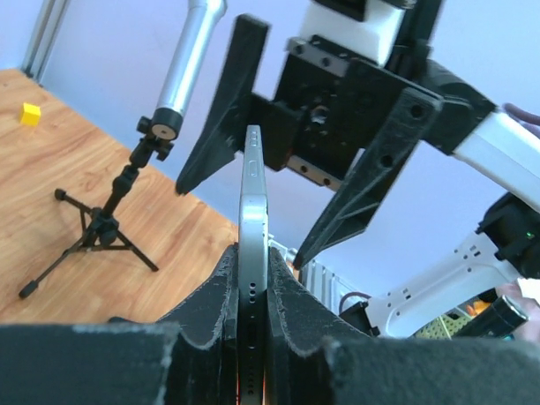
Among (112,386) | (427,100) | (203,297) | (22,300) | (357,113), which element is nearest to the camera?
(112,386)

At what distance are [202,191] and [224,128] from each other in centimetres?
60.0

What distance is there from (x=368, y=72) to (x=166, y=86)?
0.243m

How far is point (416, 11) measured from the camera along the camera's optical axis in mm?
279

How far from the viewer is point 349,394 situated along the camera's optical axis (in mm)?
31

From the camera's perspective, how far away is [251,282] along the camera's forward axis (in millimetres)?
101

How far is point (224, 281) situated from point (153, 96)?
0.762 metres

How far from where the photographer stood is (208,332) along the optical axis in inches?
2.75

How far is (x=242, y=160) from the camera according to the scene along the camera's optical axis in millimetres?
820

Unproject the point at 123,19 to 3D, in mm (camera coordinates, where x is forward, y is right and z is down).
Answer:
(730, -285, -354)

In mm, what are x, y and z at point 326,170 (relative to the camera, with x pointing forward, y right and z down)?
(284, 41, -23)

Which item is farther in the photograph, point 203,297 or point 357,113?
point 357,113

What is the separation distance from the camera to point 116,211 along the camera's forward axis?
2.019 feet

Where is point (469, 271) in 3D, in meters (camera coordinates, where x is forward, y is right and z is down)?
(0.486, 0.252, 0.087)

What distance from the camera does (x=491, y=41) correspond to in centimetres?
66.3

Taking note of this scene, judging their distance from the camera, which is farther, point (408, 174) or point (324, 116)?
point (408, 174)

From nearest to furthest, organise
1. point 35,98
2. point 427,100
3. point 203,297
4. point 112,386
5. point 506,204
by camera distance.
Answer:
point 112,386, point 203,297, point 427,100, point 506,204, point 35,98

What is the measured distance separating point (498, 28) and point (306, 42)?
571mm

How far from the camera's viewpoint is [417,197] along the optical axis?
31.68 inches

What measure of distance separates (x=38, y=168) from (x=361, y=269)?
0.691 meters

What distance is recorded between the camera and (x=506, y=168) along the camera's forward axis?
0.387m

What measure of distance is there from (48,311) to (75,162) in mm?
298
